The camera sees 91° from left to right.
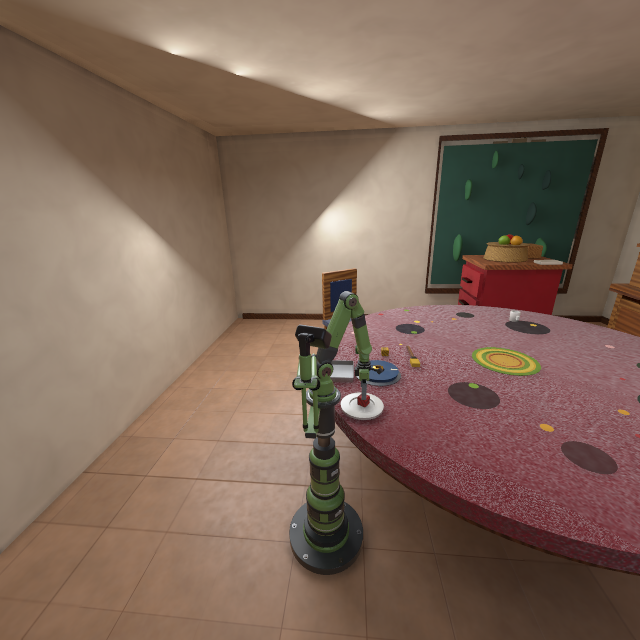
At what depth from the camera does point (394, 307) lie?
198.68 inches

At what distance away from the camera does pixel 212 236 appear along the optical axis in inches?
171.09

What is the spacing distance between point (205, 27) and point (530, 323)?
313.0cm

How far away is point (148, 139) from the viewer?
2.956 metres

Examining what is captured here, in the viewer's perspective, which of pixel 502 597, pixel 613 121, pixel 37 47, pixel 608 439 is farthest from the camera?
pixel 613 121

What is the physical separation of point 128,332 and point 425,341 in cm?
250.5

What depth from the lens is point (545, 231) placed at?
442.2 centimetres

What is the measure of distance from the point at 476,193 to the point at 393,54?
275.5 centimetres

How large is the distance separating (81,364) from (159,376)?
960mm

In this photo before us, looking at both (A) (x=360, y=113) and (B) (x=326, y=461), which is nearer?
(B) (x=326, y=461)

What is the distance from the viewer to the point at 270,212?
4.717 meters

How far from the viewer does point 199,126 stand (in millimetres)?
3885

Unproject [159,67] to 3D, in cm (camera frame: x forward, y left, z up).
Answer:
(225.8, 116.7, 183.6)

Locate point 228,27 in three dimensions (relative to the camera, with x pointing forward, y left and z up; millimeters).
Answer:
(1783, 525, 1679)

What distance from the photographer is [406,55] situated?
2.173 meters

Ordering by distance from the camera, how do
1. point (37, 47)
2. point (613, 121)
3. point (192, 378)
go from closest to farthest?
point (37, 47)
point (192, 378)
point (613, 121)

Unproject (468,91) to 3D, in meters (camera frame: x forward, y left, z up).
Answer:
(2.906, -1.389, 2.138)

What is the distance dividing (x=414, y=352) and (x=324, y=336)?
1521mm

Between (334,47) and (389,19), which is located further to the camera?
(334,47)

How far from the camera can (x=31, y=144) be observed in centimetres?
187.5

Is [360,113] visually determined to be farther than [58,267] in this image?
Yes

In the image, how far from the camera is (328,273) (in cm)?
350.1

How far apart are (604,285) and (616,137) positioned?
1.987 meters
